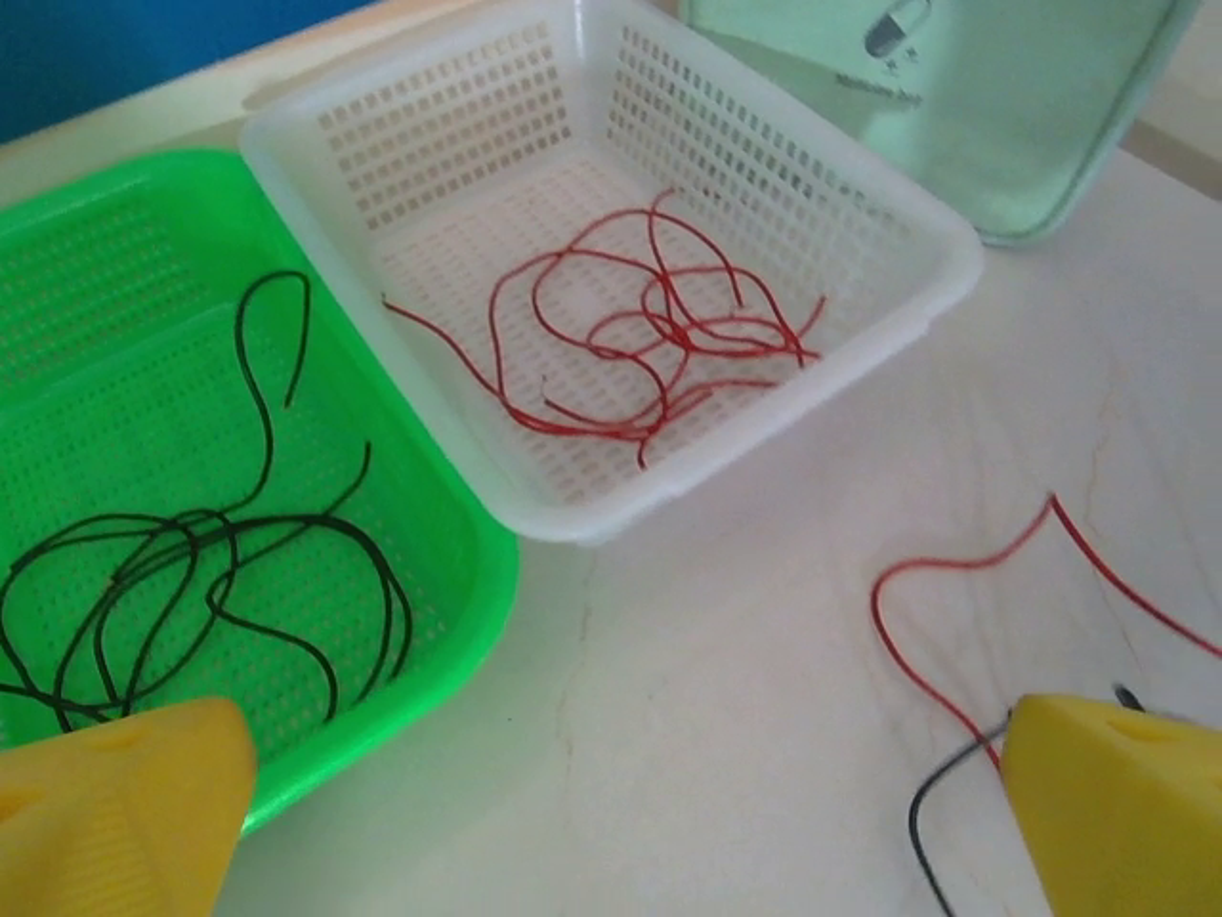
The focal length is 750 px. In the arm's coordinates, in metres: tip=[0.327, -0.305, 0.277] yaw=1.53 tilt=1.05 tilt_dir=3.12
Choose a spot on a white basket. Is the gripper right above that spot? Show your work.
White basket: pixel (896, 316)
Spot straight below the gripper: (645, 898)
Offset right in the image ≈ 0.117 m
Offset up in the image ≈ 0.214 m
Image right, in the arm's axes = (cos(yaw), sin(yaw)) = (cos(1.53), sin(1.53)) = (0.041, 0.999)
Image up, in the arm's axes = (-sin(yaw), cos(yaw)) = (-0.999, 0.041)
Move = offset right * image right + offset up * image up = 0.117 * (0.041, 0.999) + 0.214 * (-0.999, 0.041) = (-0.209, 0.126) m
Target = tip + move = (0.327, -0.305) + (-0.209, 0.126) = (0.118, -0.179) m
Length of the move = sqrt((-0.209)^2 + 0.126^2) = 0.244 m
Lined up (within 0.02 m)? 0.244 >= 0.02, so no
